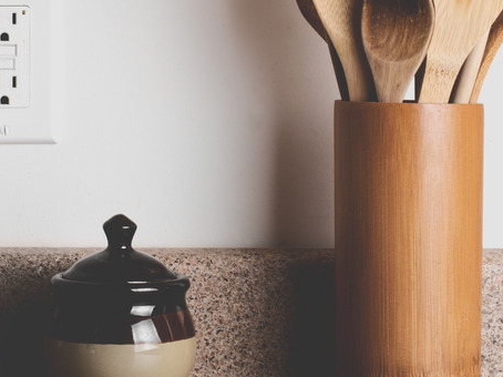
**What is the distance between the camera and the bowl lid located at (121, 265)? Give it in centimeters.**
69.5 cm

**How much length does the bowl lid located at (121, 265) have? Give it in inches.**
3.1 in

